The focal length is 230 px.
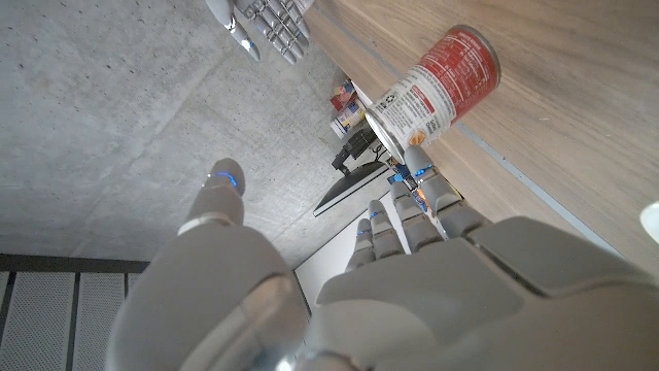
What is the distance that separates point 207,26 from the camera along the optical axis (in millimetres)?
801

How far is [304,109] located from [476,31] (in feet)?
3.671

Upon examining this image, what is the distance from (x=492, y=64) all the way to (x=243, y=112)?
1.078 m

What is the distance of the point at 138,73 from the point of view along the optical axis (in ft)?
2.616

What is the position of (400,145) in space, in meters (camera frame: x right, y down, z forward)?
(0.062, -0.042, 0.205)

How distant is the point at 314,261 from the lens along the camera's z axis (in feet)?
8.666

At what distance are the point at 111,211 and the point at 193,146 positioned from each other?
1.626 ft

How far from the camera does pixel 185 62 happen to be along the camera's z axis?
83.9 cm

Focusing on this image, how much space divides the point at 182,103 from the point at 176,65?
0.450 feet

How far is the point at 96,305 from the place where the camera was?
1116mm

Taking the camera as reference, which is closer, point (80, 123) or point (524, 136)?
point (524, 136)

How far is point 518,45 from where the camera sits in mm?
162

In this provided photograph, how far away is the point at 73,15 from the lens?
64.3 cm

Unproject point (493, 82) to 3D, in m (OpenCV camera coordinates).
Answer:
(0.141, -0.091, 0.197)

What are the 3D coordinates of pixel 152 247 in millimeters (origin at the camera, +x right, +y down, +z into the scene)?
(-1072, 282, 1377)

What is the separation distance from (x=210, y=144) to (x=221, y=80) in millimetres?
297

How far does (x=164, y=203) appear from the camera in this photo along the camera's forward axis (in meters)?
1.208

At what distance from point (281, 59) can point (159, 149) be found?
653 millimetres

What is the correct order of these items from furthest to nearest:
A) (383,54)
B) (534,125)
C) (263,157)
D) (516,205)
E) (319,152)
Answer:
(319,152), (263,157), (383,54), (516,205), (534,125)

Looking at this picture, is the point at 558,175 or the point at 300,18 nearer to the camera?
the point at 558,175

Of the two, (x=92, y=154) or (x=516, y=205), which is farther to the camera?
(x=92, y=154)

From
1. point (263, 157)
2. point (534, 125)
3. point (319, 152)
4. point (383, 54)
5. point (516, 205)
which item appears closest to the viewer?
point (534, 125)

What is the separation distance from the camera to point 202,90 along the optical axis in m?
0.929
